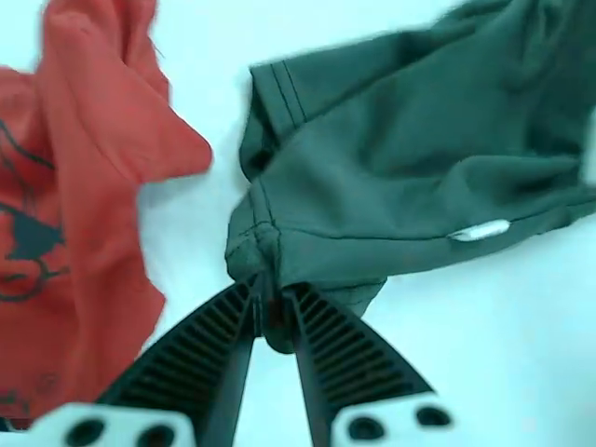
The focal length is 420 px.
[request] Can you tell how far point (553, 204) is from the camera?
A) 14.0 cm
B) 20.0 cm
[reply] B
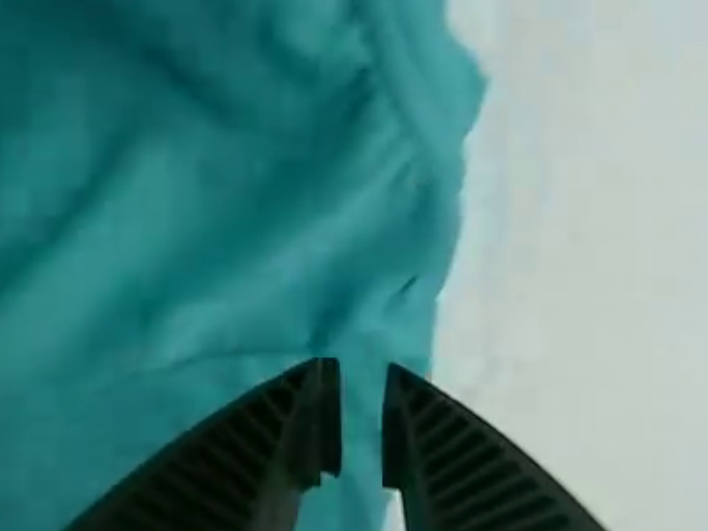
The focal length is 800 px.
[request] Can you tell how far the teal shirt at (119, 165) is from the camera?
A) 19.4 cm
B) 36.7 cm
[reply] A
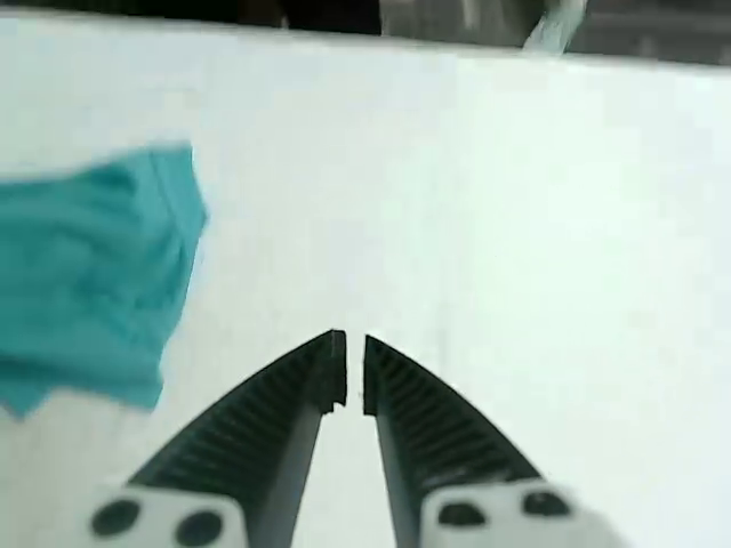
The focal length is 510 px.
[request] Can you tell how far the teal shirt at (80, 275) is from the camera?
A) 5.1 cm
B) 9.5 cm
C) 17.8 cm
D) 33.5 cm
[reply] D
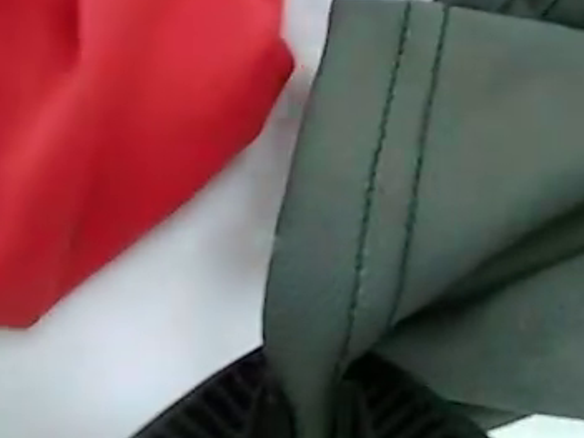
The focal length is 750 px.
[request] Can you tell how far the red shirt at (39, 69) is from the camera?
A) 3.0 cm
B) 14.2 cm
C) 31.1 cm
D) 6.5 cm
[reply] B
